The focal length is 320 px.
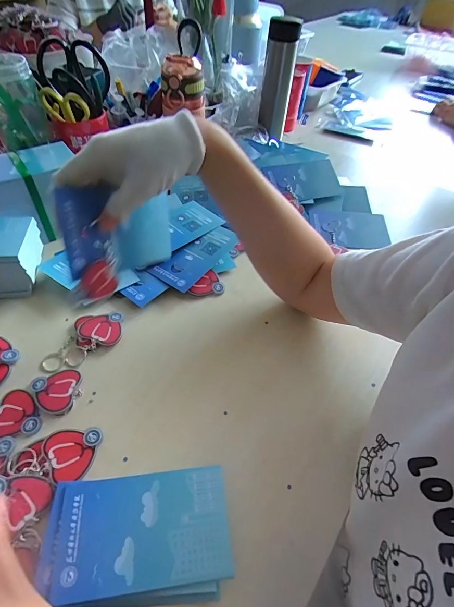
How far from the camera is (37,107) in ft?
1.63

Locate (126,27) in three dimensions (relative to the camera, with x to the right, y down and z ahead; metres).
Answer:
(-0.370, -1.003, 1.204)

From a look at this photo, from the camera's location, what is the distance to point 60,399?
1.071 feet

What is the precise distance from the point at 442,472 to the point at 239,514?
166 millimetres

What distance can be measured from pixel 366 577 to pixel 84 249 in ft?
1.19

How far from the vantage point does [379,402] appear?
0.949 feet

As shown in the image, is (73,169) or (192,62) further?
(192,62)

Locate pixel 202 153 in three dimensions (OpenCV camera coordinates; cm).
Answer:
(-2.1, -12.7, 27.9)

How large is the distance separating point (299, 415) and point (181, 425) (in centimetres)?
12.9

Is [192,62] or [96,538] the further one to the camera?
[192,62]

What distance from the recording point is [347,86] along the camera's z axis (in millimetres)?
1236

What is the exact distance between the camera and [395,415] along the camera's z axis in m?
0.26

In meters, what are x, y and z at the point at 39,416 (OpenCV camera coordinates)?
(-0.191, 0.116, 0.316)

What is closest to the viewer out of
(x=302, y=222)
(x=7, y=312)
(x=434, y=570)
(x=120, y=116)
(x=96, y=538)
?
(x=434, y=570)

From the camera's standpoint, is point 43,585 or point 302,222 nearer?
point 43,585

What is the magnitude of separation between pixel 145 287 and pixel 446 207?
2.431 ft

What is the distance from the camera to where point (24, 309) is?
1.369 feet

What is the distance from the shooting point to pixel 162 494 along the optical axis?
266 mm

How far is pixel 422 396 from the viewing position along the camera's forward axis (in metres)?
0.24

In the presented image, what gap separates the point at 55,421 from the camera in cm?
31.2

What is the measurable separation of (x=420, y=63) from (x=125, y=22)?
4.385 feet

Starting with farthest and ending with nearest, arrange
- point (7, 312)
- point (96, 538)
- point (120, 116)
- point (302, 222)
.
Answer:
point (120, 116) → point (7, 312) → point (302, 222) → point (96, 538)

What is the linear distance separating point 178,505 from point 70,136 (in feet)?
1.86
